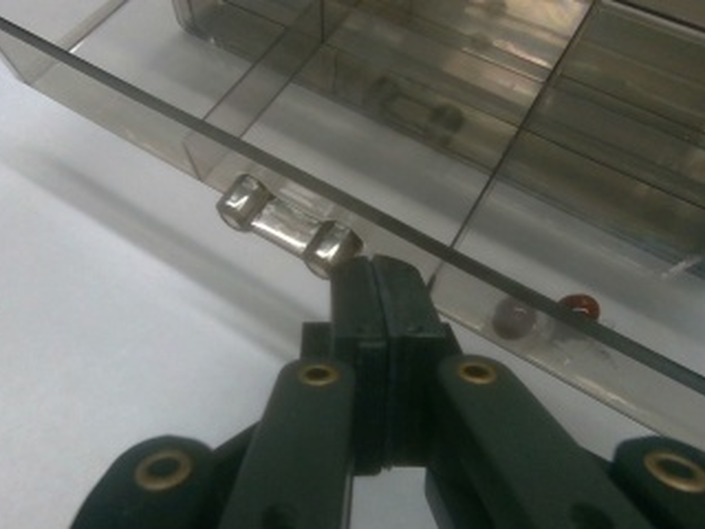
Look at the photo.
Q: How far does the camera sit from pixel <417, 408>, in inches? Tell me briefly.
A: In camera coordinates, pixel <417, 408> has a depth of 3.1 inches.
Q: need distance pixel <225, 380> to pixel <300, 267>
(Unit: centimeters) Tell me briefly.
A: The direct distance between pixel <225, 380> and pixel <300, 267> works out to 4.3 centimeters.
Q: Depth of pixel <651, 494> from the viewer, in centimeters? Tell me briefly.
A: In camera coordinates, pixel <651, 494> has a depth of 5.3 centimeters.
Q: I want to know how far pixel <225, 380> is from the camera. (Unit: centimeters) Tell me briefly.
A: Along the camera's viewing axis, pixel <225, 380> is 14.0 centimeters out.
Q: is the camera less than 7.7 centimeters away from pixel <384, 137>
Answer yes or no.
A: No.
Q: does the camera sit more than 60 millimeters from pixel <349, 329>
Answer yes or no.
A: Yes.
